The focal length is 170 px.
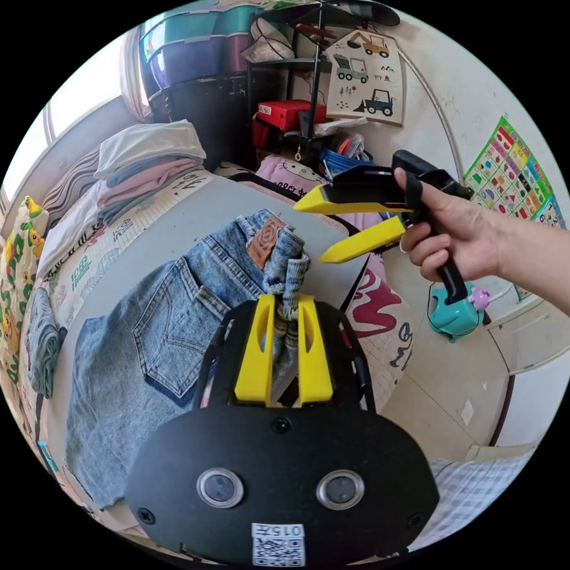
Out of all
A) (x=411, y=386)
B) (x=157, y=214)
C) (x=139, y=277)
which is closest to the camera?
(x=139, y=277)

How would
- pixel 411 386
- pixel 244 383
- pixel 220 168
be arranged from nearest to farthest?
pixel 244 383 → pixel 411 386 → pixel 220 168

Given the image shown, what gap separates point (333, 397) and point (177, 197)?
532 millimetres

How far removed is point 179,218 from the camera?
328 mm

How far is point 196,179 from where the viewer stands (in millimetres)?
416

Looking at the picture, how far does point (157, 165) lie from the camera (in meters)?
0.367

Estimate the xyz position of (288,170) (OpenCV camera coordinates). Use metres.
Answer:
(0.020, -0.578, 0.753)

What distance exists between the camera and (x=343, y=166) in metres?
0.773

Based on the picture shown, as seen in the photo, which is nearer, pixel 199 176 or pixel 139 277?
pixel 139 277

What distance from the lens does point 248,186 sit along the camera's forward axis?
14.81 inches

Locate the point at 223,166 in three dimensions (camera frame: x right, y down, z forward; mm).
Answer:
(-409, -794, 938)

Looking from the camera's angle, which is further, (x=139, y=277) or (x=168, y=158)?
(x=168, y=158)

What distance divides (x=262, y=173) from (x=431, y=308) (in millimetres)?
1220

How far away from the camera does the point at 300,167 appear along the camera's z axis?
777mm

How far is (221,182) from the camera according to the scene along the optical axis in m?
0.391

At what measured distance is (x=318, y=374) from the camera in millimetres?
67

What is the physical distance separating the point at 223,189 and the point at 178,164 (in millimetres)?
258

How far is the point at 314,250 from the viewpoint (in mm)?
293

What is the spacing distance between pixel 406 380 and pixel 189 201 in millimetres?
1131

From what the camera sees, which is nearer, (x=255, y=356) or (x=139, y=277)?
(x=255, y=356)

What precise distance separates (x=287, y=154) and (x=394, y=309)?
1.072 metres

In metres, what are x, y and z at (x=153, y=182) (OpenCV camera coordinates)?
(-0.418, -0.331, 0.384)

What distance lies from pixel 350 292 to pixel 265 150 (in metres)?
1.163
